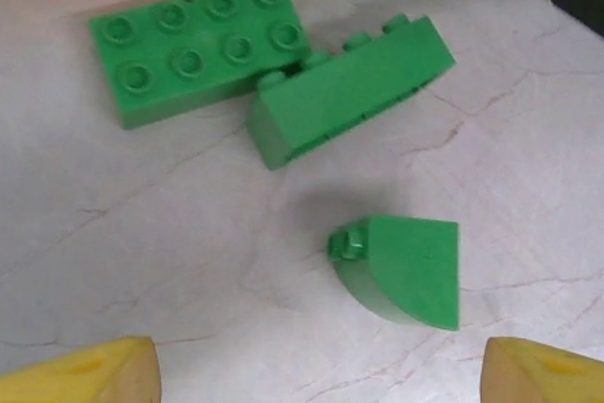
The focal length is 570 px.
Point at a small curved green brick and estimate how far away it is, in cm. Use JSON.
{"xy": [404, 269], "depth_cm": 16.3}
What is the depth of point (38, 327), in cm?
16.2
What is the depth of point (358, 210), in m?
0.196
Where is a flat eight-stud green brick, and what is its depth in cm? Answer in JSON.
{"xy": [199, 49], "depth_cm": 17.4}
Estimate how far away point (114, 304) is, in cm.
16.9
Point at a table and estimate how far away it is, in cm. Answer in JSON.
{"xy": [38, 241], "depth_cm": 16.8}
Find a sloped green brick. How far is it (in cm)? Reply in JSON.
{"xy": [351, 89], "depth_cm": 17.1}
